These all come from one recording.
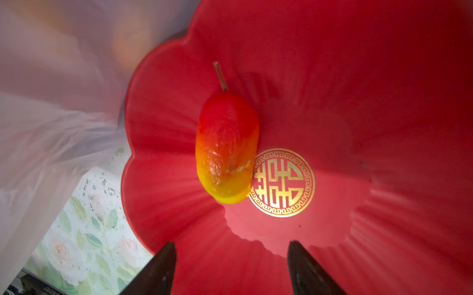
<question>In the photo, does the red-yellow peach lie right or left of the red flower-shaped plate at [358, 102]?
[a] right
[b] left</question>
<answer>b</answer>
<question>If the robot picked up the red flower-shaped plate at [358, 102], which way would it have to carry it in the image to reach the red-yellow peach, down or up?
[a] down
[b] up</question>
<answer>a</answer>
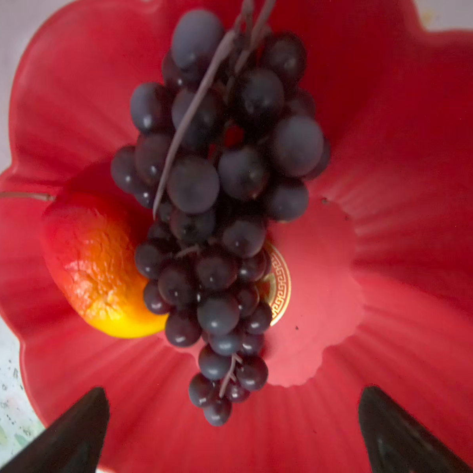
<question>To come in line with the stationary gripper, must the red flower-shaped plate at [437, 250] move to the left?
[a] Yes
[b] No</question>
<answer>a</answer>
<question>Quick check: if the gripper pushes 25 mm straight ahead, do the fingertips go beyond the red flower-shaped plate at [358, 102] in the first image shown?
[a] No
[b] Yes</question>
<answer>a</answer>
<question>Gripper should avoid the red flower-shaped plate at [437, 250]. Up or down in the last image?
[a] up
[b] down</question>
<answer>b</answer>
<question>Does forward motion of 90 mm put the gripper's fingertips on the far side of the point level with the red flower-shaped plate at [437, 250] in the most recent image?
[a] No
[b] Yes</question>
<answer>b</answer>
